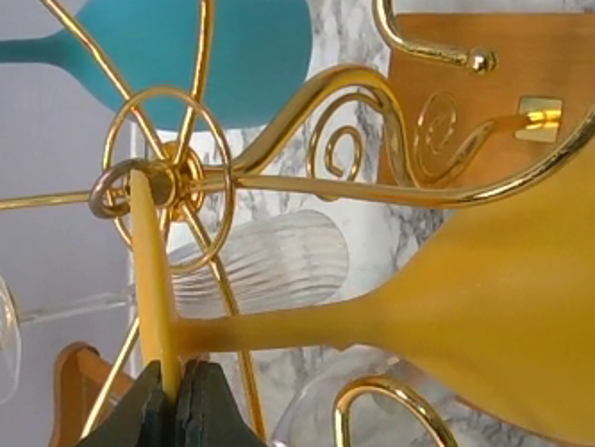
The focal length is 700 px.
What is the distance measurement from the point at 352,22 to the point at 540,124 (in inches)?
6.57

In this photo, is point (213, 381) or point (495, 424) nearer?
point (213, 381)

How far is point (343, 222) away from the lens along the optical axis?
0.57 m

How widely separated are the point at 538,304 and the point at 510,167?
32.3 centimetres

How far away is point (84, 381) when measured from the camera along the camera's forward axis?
55.5cm

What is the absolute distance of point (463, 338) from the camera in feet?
0.51

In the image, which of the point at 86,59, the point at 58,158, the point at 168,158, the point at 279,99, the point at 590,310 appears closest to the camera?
the point at 590,310

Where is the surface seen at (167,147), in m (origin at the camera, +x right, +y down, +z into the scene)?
(-0.040, -0.023, 0.216)

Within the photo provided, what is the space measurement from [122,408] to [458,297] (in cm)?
7.9

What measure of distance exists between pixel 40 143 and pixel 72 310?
0.561 feet

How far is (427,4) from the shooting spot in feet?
1.64

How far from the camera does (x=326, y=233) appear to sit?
392mm

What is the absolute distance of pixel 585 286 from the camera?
0.15 m

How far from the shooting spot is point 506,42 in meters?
0.45

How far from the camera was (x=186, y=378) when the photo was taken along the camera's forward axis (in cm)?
12.9

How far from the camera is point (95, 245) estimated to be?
0.71 m

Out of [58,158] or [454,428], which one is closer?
[454,428]

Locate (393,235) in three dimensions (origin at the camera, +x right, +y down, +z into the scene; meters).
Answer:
(0.071, 0.010, 0.539)

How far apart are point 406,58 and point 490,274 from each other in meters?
0.36

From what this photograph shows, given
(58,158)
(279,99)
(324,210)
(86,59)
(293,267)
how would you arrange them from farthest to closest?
(58,158) > (324,210) > (293,267) > (279,99) > (86,59)

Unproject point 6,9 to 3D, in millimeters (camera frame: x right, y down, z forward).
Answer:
(-251, -184, 594)

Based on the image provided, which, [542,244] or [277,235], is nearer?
[542,244]
